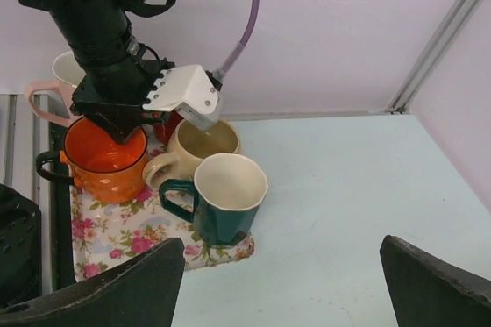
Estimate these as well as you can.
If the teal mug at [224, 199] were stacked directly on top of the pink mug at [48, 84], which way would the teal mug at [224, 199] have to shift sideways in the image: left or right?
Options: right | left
left
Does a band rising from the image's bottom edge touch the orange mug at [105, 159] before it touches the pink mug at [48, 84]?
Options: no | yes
yes
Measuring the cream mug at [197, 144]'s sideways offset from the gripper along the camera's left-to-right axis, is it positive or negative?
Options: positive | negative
negative
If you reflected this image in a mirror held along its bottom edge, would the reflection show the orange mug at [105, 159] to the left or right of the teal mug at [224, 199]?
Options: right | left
left
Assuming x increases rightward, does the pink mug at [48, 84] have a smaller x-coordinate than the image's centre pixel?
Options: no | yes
yes
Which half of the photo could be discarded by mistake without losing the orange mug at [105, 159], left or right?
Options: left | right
right
